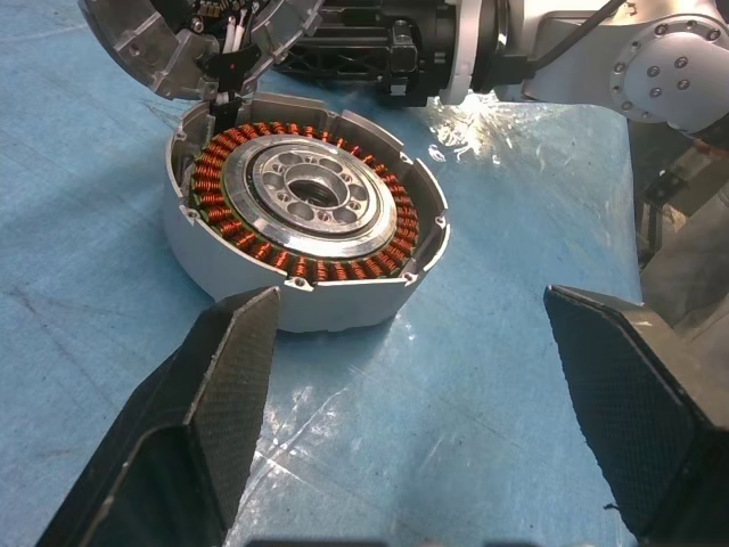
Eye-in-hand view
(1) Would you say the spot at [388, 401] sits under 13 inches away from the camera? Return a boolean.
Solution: True
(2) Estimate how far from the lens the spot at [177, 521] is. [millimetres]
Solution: Around 62 millimetres.
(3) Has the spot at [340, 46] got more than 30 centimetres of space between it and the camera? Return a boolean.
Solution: False
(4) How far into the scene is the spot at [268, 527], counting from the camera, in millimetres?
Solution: Close to 110 millimetres.
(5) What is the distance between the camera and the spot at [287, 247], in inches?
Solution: Depth: 5.1 inches.
